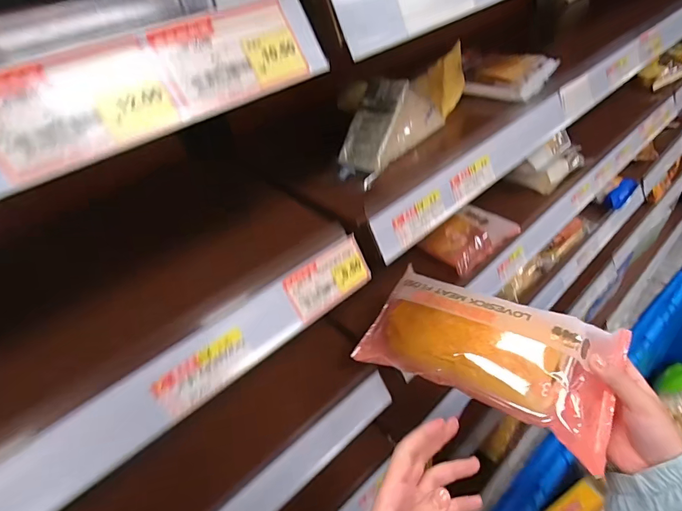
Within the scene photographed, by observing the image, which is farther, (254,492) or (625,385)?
(254,492)

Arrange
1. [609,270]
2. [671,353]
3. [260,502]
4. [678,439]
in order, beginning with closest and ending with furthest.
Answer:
[678,439] < [260,502] < [671,353] < [609,270]

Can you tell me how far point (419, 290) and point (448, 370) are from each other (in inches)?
3.35

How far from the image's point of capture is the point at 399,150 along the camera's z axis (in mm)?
415

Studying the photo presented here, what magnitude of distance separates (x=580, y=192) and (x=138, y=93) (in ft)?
2.245

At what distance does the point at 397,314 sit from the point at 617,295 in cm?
138.6

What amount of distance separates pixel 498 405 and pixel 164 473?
1.166ft

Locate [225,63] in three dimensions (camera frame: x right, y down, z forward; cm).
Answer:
(-5.5, -9.4, 20.5)

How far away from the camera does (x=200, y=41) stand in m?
0.200

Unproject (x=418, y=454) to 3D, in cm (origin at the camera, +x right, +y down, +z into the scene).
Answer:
(6.3, 15.8, 31.8)

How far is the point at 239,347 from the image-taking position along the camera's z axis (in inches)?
11.78

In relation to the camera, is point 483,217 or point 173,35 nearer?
point 173,35

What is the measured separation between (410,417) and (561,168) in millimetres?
485

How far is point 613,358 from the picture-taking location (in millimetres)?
313

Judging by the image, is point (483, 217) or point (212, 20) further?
point (483, 217)

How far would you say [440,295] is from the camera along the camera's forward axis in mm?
389

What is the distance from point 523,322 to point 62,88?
0.338 metres

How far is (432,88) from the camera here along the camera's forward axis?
449 mm

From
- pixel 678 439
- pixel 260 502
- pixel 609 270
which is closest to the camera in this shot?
pixel 678 439

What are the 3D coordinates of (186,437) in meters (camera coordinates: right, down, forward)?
(-0.169, 0.203, 0.474)

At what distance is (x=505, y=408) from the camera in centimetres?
32.9

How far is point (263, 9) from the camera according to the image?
8.41 inches

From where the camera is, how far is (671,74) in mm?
863
